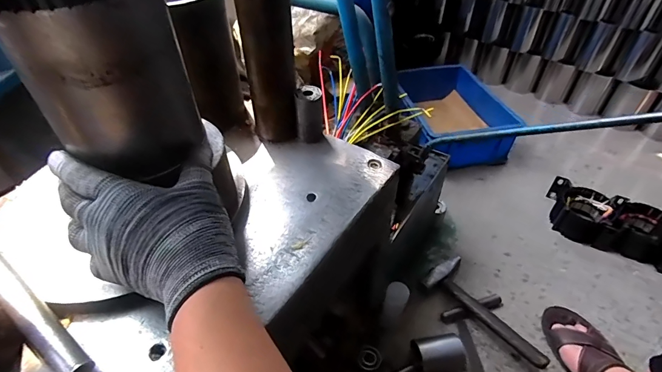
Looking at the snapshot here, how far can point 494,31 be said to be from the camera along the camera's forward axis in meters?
1.462

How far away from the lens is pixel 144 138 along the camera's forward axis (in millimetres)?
325

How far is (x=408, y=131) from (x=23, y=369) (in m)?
0.618

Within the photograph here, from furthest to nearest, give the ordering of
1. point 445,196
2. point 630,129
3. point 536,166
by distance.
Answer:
1. point 630,129
2. point 536,166
3. point 445,196

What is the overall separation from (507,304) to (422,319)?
201 millimetres

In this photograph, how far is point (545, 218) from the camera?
1.041 metres

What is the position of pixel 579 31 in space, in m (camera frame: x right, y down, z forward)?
(0.855, -0.531, 1.285)

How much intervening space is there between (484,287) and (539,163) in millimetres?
538

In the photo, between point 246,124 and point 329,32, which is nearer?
point 246,124

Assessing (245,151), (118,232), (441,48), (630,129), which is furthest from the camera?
(441,48)

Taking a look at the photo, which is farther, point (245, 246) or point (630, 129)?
point (630, 129)

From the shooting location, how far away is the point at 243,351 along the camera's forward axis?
22.5cm

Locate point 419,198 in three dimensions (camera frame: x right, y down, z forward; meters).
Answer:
(0.173, 0.024, 0.733)

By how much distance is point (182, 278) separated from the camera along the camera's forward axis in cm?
26.1

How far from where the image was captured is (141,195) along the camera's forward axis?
289 millimetres

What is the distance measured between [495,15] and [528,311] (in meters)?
1.126

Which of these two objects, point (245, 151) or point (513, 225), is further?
point (513, 225)

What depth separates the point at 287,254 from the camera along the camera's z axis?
0.401 metres

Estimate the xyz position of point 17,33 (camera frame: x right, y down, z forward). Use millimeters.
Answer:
(-201, -98, 239)

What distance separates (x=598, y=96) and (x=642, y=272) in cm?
72.3

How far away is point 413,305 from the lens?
2.670ft

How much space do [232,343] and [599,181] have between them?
1.286 metres

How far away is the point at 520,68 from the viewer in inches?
58.73
